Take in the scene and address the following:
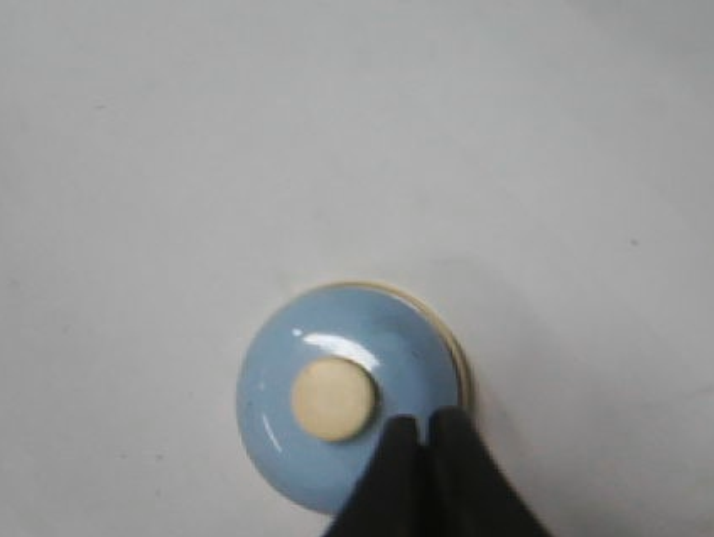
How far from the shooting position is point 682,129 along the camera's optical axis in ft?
0.777

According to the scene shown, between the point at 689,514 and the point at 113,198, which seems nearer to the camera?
the point at 689,514

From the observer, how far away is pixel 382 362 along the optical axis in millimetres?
203

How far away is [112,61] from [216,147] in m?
0.044

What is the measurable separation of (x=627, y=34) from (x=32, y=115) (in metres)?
0.183

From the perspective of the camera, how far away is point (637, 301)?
0.233 m

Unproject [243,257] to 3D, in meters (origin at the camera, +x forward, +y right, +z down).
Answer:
(0.250, -0.033, -0.003)

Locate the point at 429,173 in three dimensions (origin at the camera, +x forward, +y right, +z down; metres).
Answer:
(0.246, 0.022, -0.028)

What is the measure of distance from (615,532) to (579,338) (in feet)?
0.175

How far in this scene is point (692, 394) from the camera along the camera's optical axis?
22.7 cm

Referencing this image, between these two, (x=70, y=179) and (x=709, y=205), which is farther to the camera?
(x=70, y=179)

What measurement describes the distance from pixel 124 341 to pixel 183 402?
25mm

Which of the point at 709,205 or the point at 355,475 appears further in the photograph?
the point at 709,205

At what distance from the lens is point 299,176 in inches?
9.90

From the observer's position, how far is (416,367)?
0.204m

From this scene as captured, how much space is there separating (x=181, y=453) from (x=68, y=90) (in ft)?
0.383

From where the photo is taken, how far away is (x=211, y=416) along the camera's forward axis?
24.6cm

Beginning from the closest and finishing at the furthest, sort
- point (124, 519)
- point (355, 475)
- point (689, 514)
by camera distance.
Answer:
point (355, 475) → point (689, 514) → point (124, 519)

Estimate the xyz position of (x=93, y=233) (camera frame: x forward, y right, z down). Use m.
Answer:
(0.258, -0.079, -0.011)

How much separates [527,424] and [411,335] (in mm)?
50

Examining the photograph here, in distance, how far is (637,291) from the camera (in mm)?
233

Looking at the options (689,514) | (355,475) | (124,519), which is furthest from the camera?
(124,519)

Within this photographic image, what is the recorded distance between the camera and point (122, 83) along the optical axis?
0.864ft
